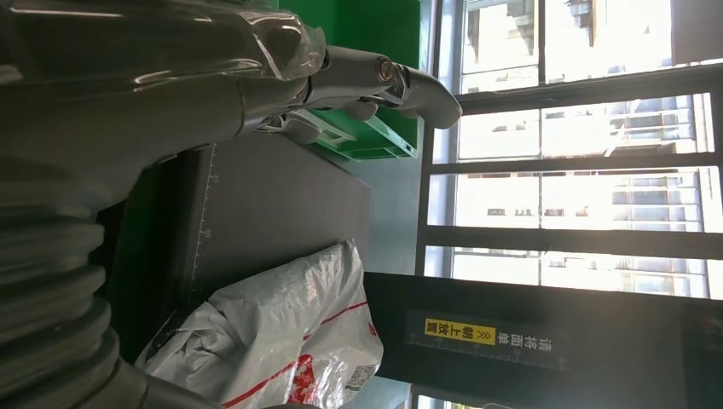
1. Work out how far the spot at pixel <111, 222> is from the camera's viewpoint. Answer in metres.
0.273
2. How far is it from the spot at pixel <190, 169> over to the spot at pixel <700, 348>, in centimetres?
56.3
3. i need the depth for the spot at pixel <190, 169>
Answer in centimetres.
30.3
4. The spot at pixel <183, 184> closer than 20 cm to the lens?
No.
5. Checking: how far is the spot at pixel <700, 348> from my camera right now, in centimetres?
40.6
